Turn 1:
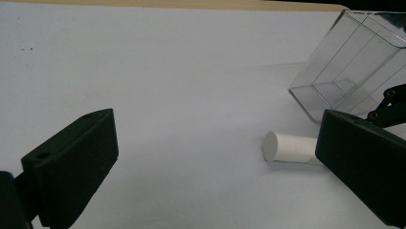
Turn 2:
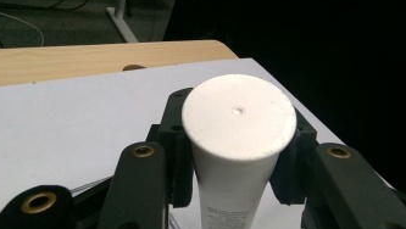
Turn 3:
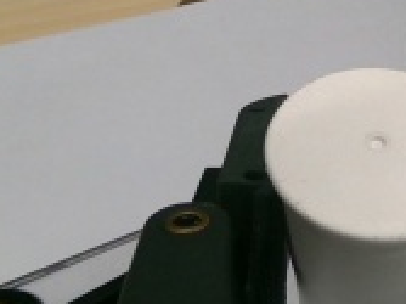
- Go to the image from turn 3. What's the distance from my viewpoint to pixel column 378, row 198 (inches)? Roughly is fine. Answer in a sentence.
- Along the camera's viewing axis, pixel column 378, row 198 is 3 in out.
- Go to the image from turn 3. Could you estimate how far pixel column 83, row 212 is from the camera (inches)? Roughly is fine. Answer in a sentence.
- From where the picture was taken, pixel column 83, row 212 is about 10 in away.
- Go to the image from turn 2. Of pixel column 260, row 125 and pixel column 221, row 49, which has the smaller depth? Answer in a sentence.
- Of the two, pixel column 260, row 125 and pixel column 221, row 49, the one nearest the camera is pixel column 260, row 125.
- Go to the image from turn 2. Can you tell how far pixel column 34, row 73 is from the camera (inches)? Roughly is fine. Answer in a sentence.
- The range from the camera to pixel column 34, row 73 is 13 in.
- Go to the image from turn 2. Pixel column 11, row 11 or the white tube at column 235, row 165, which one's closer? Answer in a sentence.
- Between the white tube at column 235, row 165 and pixel column 11, row 11, the one more in the foreground is the white tube at column 235, row 165.
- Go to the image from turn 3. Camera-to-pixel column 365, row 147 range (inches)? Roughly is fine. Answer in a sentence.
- The range from the camera to pixel column 365, row 147 is 3 in.
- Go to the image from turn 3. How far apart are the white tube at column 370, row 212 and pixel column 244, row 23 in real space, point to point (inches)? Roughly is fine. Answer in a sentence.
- The distance separating the white tube at column 370, row 212 and pixel column 244, row 23 is roughly 11 in.
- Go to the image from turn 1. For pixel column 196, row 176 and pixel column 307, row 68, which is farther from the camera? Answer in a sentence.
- From the camera's viewpoint, the farther of pixel column 196, row 176 and pixel column 307, row 68 is pixel column 307, row 68.
